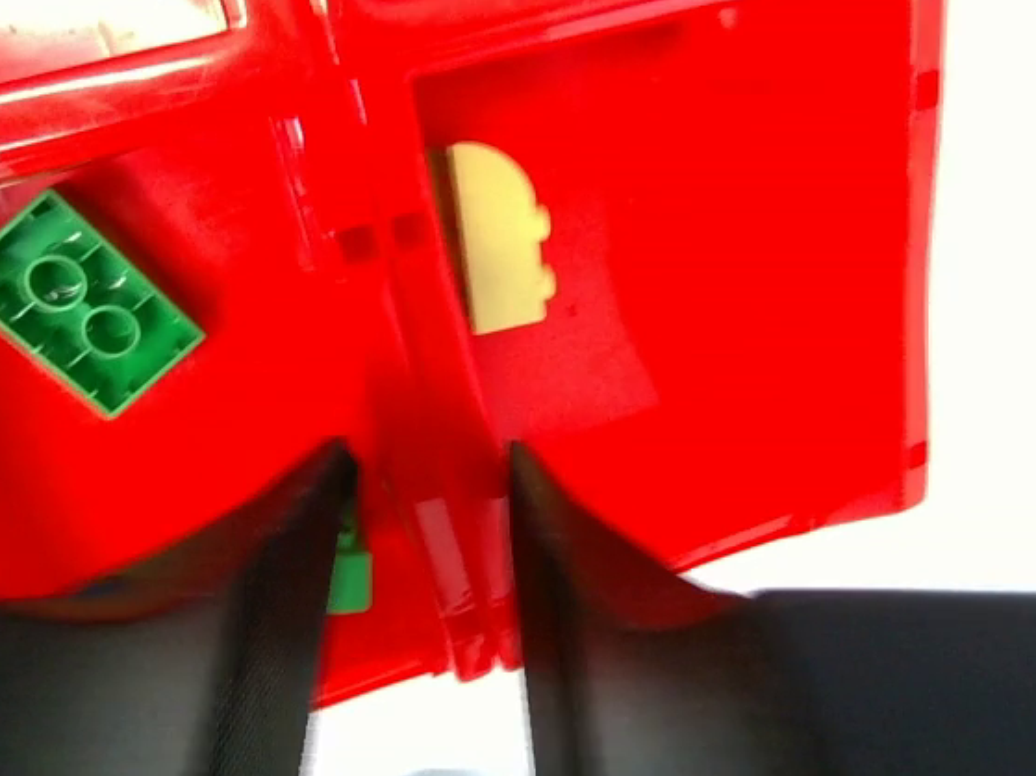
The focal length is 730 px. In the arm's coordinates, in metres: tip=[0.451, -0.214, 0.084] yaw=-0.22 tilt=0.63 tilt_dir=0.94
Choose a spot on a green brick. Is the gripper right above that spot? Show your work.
Green brick: pixel (49, 282)
Spot straight below the gripper: (422, 451)
Gap right in the image ≈ -0.079 m
Gap up in the image ≈ 0.028 m
Image right, in the arm's axes = (cos(yaw), sin(yaw)) = (cos(-0.22), sin(-0.22)) = (0.976, -0.218)
Image up, in the arm's axes = (-sin(yaw), cos(yaw)) = (0.218, 0.976)
Move = gap right * image right + gap up * image up = -0.079 * (0.976, -0.218) + 0.028 * (0.218, 0.976) = (-0.071, 0.045) m
New position = tip + move = (0.451, -0.214) + (-0.071, 0.045) = (0.380, -0.169) m
Distance to move = sqrt((-0.071)^2 + 0.045^2) = 0.084 m
Lined up (within 0.02 m)? 0.084 >= 0.02, so no
